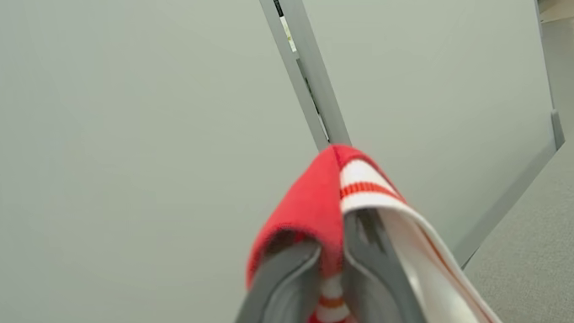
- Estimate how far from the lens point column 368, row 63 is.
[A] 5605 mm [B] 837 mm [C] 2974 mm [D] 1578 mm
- B
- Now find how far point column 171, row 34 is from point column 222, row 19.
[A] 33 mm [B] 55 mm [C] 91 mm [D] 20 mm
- C
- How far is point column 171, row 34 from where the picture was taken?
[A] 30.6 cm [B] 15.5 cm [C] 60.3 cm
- C
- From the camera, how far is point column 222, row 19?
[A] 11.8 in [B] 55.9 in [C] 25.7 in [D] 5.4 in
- C
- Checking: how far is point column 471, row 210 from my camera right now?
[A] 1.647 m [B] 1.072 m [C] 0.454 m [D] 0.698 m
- B
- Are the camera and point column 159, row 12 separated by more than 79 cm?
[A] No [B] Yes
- A
